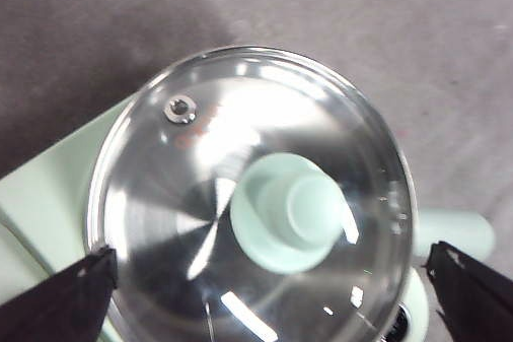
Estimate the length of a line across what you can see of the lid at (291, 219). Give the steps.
Actual span ≈ 15.1 cm
Opposite edges: (88, 219), (413, 219)
Span in the image = 413 - 88 = 325 px
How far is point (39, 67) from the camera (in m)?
0.316
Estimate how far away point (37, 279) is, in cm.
22.3
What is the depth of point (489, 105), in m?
0.476
